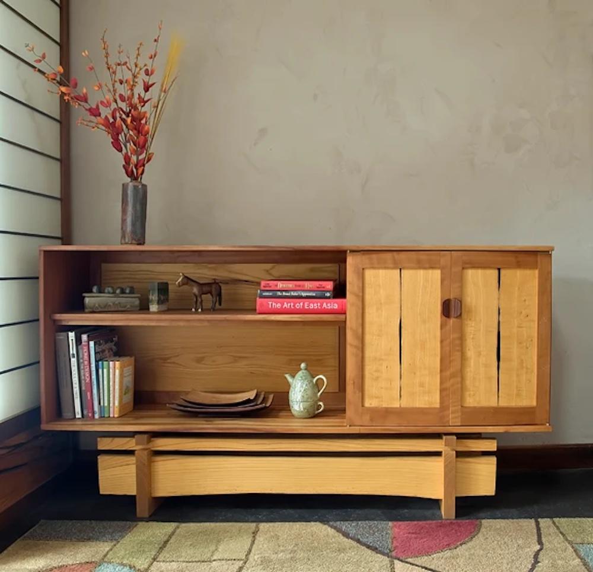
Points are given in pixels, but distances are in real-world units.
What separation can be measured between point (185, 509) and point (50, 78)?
1.58 meters

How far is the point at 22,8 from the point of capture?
2061 mm

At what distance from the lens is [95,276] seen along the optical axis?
236 cm

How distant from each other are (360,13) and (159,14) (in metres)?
0.83

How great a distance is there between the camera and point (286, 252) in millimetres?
2312

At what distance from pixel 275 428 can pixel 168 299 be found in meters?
0.68

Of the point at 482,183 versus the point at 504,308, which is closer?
the point at 504,308

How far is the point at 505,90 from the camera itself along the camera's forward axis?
7.82 ft

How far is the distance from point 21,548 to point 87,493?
43 centimetres

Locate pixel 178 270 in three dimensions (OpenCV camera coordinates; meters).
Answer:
(-0.48, -0.06, 2.35)

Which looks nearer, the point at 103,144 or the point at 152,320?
the point at 152,320

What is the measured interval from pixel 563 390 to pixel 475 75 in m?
1.36

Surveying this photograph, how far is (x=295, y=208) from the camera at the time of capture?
7.88ft

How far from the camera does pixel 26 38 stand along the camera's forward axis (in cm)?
208

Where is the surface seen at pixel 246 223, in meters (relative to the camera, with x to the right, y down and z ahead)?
(-0.21, -0.26, 2.40)

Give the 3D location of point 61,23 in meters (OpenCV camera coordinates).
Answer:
(-0.95, -1.06, 2.34)

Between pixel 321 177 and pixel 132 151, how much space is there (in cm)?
76

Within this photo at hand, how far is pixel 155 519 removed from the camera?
1966mm

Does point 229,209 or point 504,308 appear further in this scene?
point 229,209

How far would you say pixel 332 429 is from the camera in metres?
1.97

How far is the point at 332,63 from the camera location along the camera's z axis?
7.82 feet
